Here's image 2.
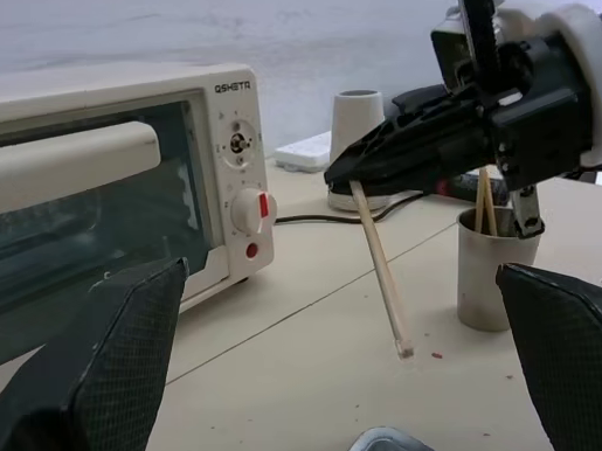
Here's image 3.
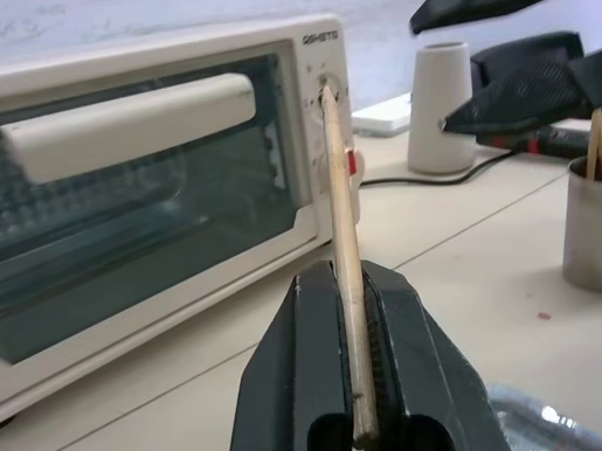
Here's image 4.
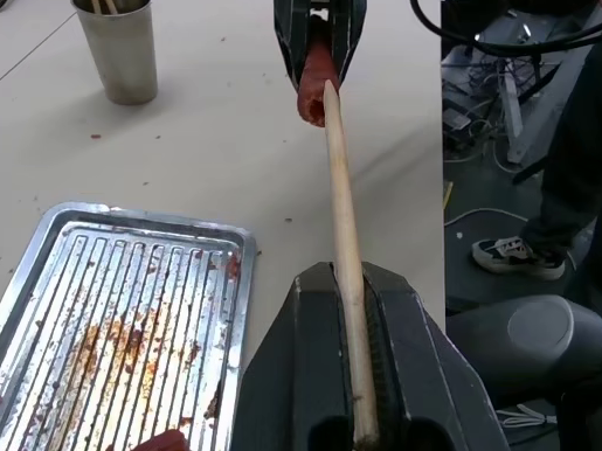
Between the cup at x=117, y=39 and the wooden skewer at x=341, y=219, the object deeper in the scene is the cup.
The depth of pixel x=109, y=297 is 28.3 cm.
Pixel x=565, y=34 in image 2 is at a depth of 17.8 cm.
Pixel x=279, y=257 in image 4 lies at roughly 32.0 cm from the camera.
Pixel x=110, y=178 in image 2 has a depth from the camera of 24.3 cm.
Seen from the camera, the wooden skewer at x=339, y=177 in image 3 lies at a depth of 11.9 cm.
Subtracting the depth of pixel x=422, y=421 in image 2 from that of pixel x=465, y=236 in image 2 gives 5.7 cm.
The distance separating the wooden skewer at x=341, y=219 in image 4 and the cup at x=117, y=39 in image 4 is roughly 34.0 cm.
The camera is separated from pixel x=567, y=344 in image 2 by 7.5 cm.
